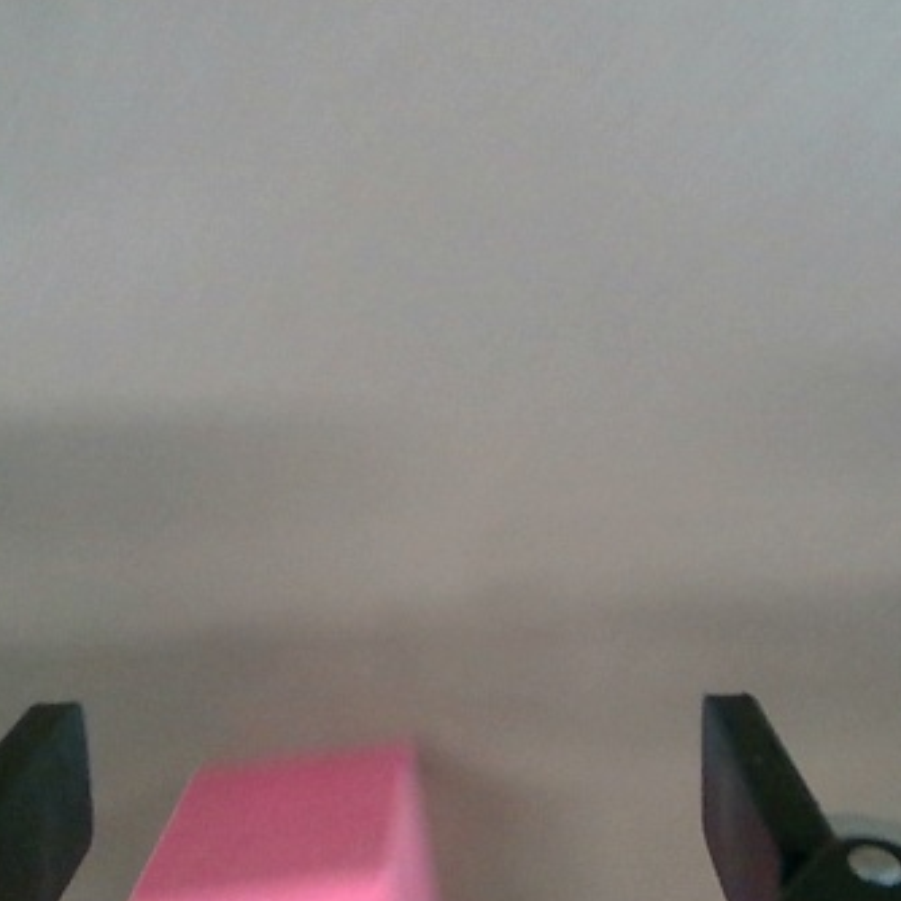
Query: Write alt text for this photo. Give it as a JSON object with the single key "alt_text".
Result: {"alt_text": "A pink block on a plain greyish surface, between the two dark jaws of a gripper."}
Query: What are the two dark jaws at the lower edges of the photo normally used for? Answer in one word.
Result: Gripping
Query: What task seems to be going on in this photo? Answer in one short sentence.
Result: A gripper seems to be about to pick up a pink block.
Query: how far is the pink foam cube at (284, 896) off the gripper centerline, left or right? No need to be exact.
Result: Left 1 inch
